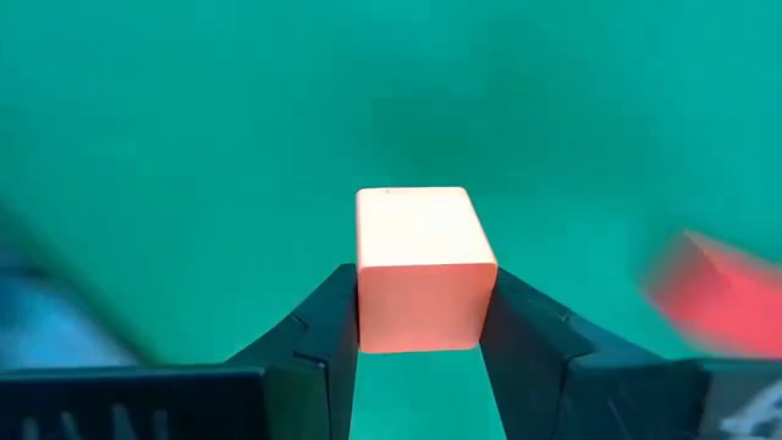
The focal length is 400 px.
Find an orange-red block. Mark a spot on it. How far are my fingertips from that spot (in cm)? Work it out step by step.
Where the fingertips would meet: pixel (427, 284), depth ≈ 10.9 cm
Orange-red block: pixel (428, 263), depth ≈ 8.4 cm
Ahead = object depth - fingertip depth = 8.4 - 10.9 = -2.5 cm
Right of the fingertips ≈ -0.2 cm
Down from the fingertips ≈ -0.9 cm
Straight-line distance = √(ahead² + right² + down²) = √((-2.5)² + (-0.2)² + (-0.9)²) = 2.7 cm
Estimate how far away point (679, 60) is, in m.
0.107
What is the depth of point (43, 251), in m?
0.210
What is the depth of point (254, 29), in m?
0.136
